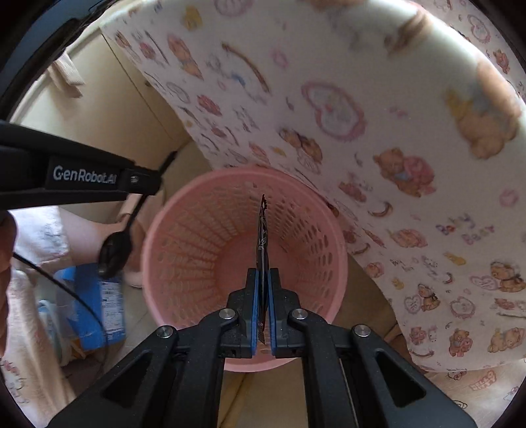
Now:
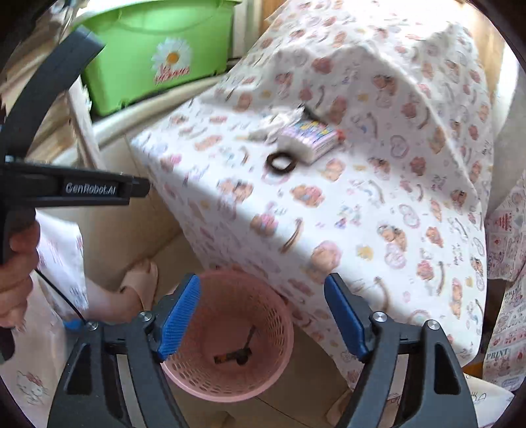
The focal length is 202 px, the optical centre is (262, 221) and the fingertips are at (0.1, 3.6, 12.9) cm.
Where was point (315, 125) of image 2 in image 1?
out of view
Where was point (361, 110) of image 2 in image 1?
out of view
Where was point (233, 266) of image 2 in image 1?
[256, 162]
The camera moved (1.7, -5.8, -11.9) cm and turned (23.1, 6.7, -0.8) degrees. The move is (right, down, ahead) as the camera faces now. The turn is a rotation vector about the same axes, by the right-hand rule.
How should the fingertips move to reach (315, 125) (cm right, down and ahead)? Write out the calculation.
Match in image 1: out of view, so can't triangulate
Depth ≈ 24.2 cm
Right of the camera ≈ 7.0 cm
Down from the camera ≈ -12.8 cm
Offset = (right, down, depth) - fingertips = (7.0, -12.8, 24.2) - (0.1, 3.6, 12.9) = (6.9, -16.4, 11.3) cm
Between the fingers? no
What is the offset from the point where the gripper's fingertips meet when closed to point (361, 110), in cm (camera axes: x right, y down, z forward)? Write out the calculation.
Match in image 1: out of view, so can't triangulate
Depth ≈ 23.7 cm
Right of the camera ≈ 14.4 cm
Down from the camera ≈ -16.3 cm
Offset = (right, down, depth) - fingertips = (14.4, -16.3, 23.7) - (0.1, 3.6, 12.9) = (14.3, -19.9, 10.8) cm
Between the fingers? no
